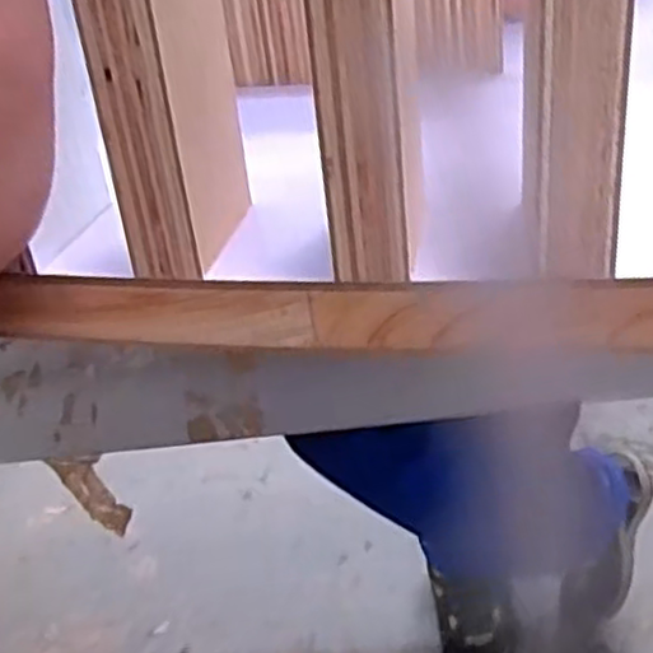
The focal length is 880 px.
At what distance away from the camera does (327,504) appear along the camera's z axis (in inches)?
54.69

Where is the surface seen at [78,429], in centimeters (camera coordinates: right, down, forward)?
(-11.9, 4.9, 43.2)

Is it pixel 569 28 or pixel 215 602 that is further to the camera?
pixel 215 602

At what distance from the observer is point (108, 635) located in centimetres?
127.4

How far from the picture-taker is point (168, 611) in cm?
130.2

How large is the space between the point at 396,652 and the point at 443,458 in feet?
0.853

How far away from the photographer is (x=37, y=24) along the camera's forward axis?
0.572ft

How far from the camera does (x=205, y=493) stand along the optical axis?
144.8 cm

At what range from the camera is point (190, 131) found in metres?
0.197

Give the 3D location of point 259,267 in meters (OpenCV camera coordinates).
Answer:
(-0.016, -0.015, 0.215)

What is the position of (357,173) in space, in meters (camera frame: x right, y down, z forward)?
(0.007, -0.033, 0.187)

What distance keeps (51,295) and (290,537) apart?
1.186m

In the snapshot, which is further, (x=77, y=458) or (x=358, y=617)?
(x=358, y=617)

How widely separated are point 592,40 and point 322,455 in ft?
2.606

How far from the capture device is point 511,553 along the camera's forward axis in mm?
1111

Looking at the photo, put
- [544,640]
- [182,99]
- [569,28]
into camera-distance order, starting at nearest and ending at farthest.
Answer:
1. [569,28]
2. [182,99]
3. [544,640]

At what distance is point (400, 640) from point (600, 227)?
1.077 metres

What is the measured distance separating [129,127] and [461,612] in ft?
3.428

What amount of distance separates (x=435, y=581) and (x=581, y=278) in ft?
3.458

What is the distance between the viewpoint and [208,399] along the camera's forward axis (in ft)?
1.406

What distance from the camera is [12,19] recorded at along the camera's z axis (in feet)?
0.555

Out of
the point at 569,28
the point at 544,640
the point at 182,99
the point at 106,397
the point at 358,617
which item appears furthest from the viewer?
the point at 358,617

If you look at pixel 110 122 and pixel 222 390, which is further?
pixel 222 390
